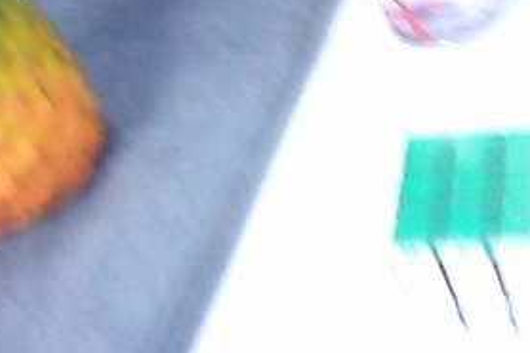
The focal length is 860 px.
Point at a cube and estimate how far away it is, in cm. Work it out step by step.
Pixel: (483, 218)
Endpoints: (471, 134), (482, 328)
Size in the image = sqrt((482 - 471)**2 + (328 - 134)**2) = 194 px
Real size ~ 7.5 cm
Distance = focal length * real size / size in the image = 860 * 7.5 / 194 = 33.2 cm
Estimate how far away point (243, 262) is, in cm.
40.3
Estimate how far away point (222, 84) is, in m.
0.463
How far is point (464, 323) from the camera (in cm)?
33.9
